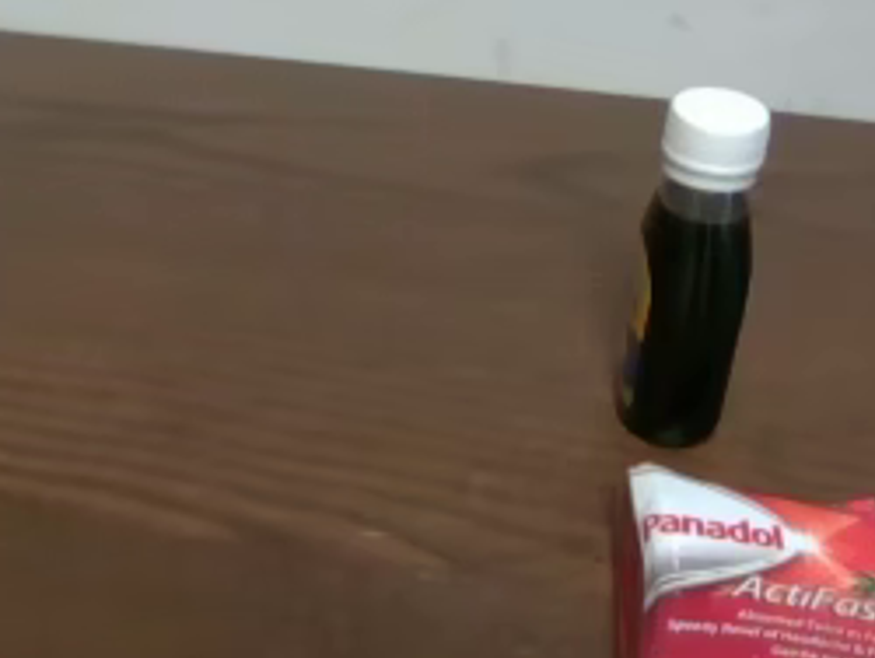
Would the white cap seen at (x=715, y=120) be in the half of this photo touching the neighbouring image if the neighbour went on the left?
=> no
Is it false that the white cap seen at (x=715, y=120) sits left of the photo's centre?
=> yes
If the bottle seen at (x=691, y=288) were pushed a little toward the right edge of the frame, would it get farther from the centre?
=> yes
Calling sorted(objects, key=lambda o: o.y) on pixel coordinates with y pointing down, which is last, the white cap seen at (x=715, y=120) or the bottle seen at (x=691, y=288)?
=> the bottle
